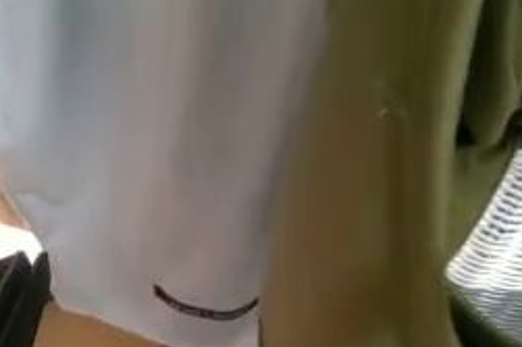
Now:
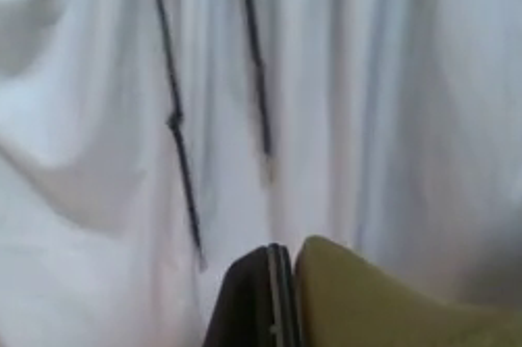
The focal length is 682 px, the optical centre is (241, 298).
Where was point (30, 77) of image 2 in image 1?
out of view
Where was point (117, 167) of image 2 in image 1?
out of view
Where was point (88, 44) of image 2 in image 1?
out of view
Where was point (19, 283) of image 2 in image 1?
out of view
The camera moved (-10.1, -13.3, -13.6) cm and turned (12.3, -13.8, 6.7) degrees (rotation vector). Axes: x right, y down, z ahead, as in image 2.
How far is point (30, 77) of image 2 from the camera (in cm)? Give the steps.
Match in image 1: out of view, so can't triangulate
Estimated depth ≈ 35.9 cm
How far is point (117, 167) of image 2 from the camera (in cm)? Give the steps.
Match in image 1: out of view, so can't triangulate
Estimated depth ≈ 38.8 cm
